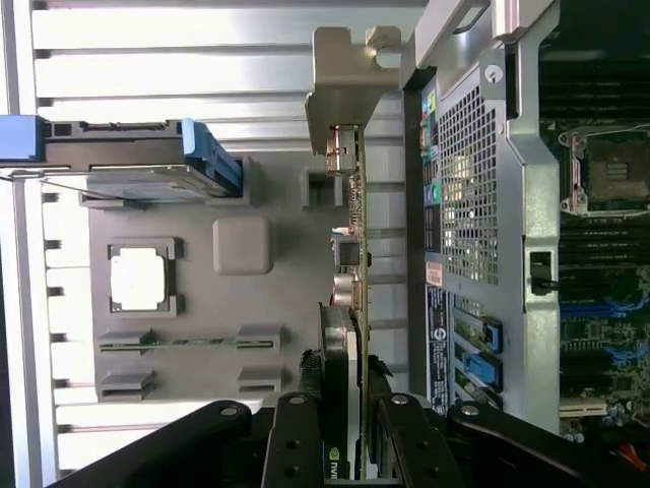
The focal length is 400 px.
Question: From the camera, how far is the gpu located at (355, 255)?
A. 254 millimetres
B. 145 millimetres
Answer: B.

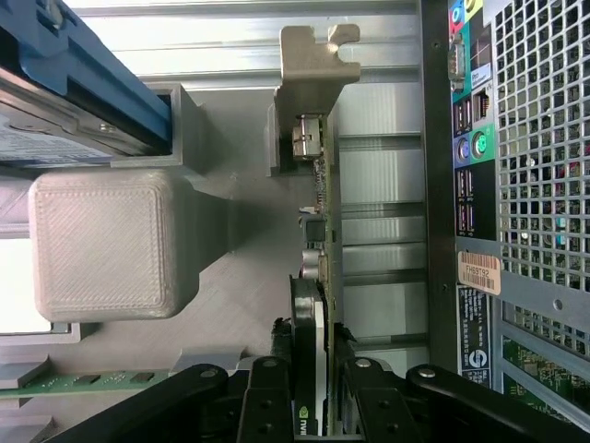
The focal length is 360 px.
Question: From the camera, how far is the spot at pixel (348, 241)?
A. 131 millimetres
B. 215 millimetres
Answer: B.

